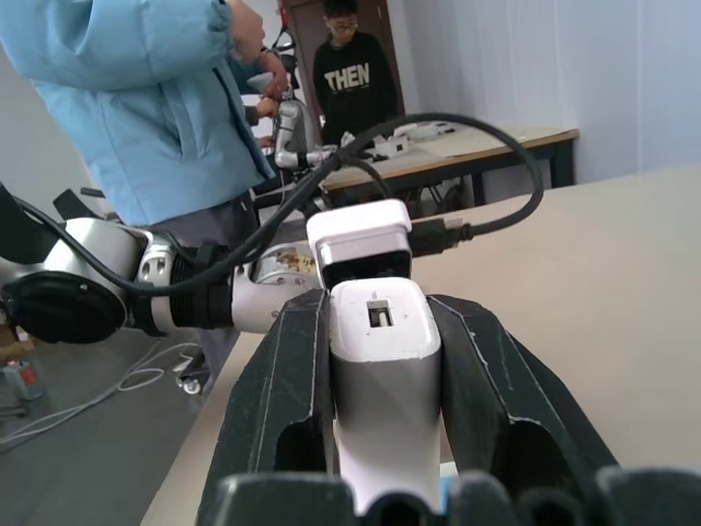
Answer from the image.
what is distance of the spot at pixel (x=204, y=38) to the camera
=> 75.4 centimeters
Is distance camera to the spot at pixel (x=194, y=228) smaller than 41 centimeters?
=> no
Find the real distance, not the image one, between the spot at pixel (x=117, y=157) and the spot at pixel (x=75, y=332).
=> 67.2 centimeters
